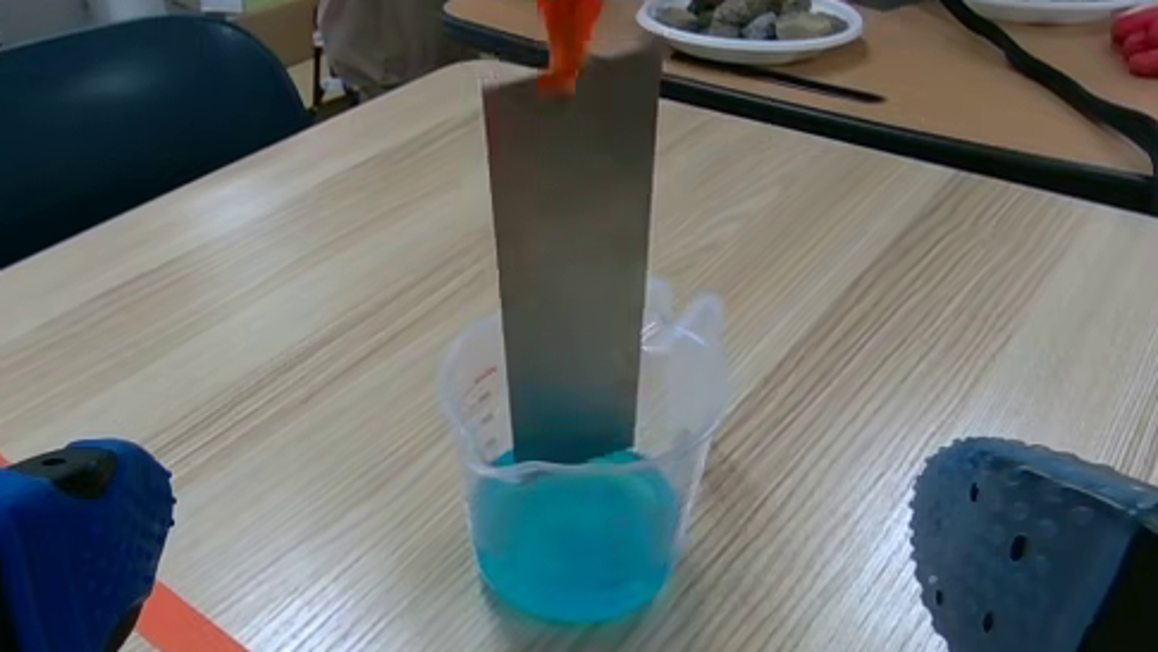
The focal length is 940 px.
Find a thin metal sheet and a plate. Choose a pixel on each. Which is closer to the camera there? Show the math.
Thin metal sheet: at (569, 158), depth ~ 21.9 cm
Plate: at (695, 46), depth ~ 73.4 cm
Compare the depths: 21.9 < 73.4
Answer: thin metal sheet
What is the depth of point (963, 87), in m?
0.688
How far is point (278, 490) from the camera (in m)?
0.399
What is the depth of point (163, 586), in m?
0.359
